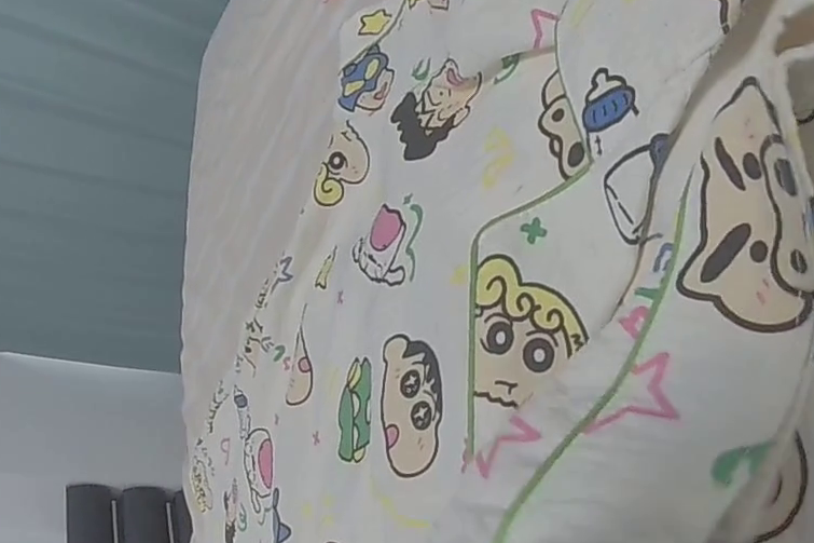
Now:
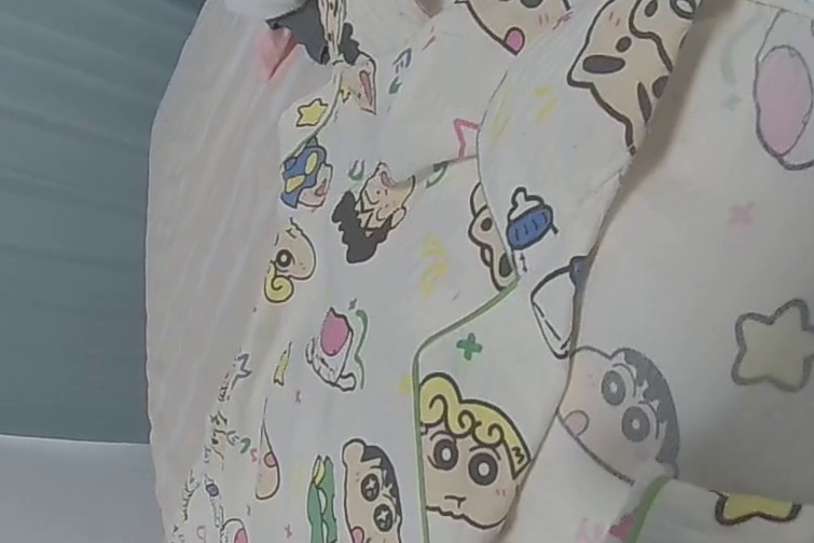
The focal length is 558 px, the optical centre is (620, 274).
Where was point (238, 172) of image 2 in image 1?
[291, 90]
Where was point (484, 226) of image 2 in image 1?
[556, 116]
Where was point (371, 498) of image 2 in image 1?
[410, 395]
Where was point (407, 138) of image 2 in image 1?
[480, 30]
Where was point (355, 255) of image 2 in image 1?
[413, 153]
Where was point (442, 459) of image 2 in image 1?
[496, 342]
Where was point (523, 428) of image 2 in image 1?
[584, 314]
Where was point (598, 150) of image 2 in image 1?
[690, 28]
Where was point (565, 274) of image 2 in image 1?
[644, 153]
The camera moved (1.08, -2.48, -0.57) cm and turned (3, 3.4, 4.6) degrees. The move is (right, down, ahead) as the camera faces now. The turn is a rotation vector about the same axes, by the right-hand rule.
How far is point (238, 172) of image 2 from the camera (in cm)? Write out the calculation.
Match in image 1: (291, 90)
Lens distortion: too large to triangulate
Depth by eye ≈ 41.8 cm
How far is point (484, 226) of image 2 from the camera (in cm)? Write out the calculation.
Match in image 1: (556, 116)
Lens distortion: small
With the camera's turn undone = (556, 116) rotated by (-3, -3.4, -4.6) degrees = (512, 153)
Parallax in y = 153 - 226 = -73 px
Pixels from centre = 153 - 274 = -121 px
Depth = (focal length · move down - pixels from centre · move ahead) / parallax = (558 · (-2.48) - (-121) · (-0.57)) / (-73) = (-1383.84 - 68.97) / (-73) = -1452.81 / (-73) = 19.9 cm
